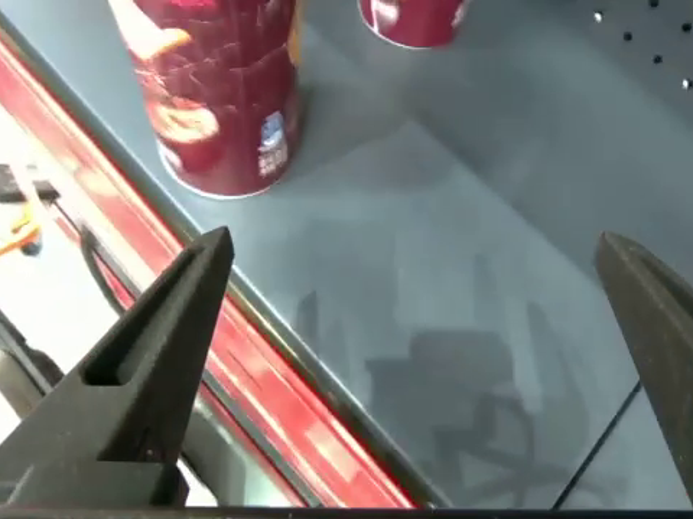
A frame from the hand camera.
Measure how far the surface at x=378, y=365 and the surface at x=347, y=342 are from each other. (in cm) Approximately 1.8 cm.
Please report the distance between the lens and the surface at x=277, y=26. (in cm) It's about 16.9 cm away.
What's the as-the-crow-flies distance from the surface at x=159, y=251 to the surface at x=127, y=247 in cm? 2.0 cm or so.
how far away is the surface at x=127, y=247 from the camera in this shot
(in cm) Approximately 24.6 cm.
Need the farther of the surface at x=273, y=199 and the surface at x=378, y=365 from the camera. It would be the surface at x=273, y=199.
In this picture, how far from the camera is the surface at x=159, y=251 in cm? I'd say 23.8 cm.
